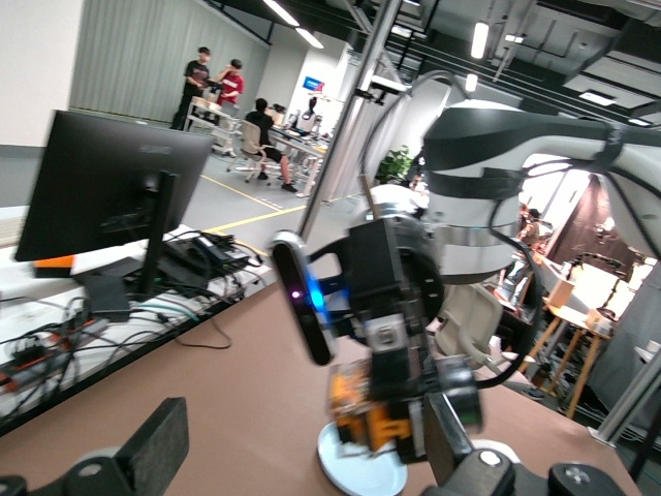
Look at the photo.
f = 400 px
Q1. Say the depth of the orange switch at pixel x=373, y=419. Roughly is fine.
A1. 25 cm

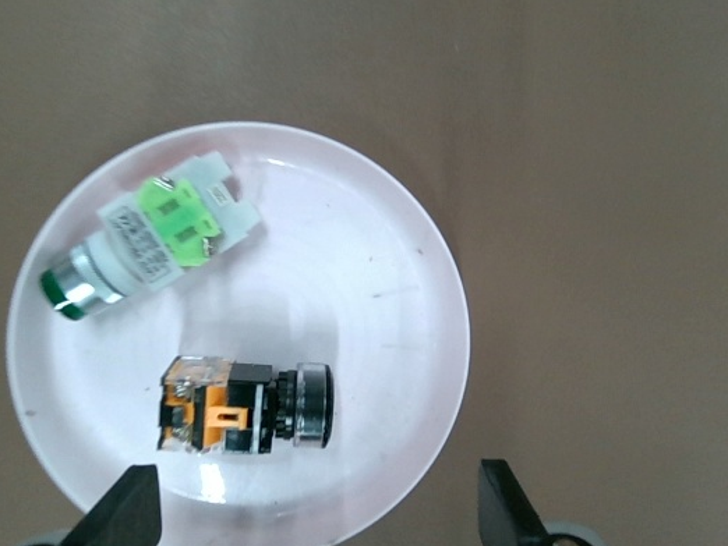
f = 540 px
Q2. Say the depth of the orange switch at pixel x=240, y=414. Roughly is fine.
A2. 20 cm

